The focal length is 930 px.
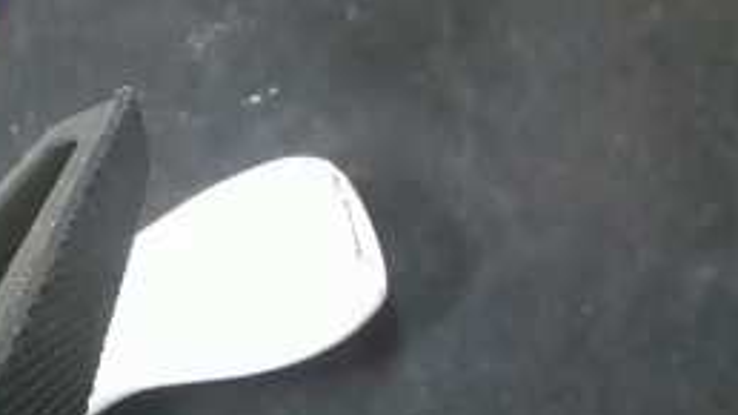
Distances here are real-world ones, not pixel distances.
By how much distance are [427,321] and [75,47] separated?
0.504 ft

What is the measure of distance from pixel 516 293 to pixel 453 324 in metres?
0.017

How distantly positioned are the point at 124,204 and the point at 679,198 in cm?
14.5

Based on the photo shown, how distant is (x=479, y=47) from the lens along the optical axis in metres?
0.250

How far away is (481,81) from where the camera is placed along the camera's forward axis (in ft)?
0.809

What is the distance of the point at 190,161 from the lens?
0.273m

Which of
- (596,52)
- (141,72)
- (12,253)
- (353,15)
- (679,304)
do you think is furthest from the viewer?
(141,72)

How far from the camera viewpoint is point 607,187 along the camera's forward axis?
0.738ft

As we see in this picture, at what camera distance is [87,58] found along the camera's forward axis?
30.1 cm

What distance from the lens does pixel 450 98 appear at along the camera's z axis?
24.8cm

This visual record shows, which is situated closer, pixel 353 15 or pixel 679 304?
pixel 679 304

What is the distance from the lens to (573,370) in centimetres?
21.5

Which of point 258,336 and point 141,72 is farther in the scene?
point 141,72

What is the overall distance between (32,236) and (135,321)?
5.58 inches

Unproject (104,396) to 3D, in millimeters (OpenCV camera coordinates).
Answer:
(-66, 47, 239)

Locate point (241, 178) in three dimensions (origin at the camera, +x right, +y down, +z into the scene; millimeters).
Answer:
(-32, -7, 236)

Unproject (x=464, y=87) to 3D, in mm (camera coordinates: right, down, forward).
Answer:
(26, -32, 248)

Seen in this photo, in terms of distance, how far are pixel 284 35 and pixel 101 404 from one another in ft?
0.376

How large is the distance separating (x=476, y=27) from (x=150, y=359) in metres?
0.122

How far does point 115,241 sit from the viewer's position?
0.115 m

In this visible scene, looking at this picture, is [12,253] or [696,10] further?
[696,10]

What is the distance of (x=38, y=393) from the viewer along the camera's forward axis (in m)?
0.092

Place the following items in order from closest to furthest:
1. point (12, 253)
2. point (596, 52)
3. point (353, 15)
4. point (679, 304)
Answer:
1. point (12, 253)
2. point (679, 304)
3. point (596, 52)
4. point (353, 15)
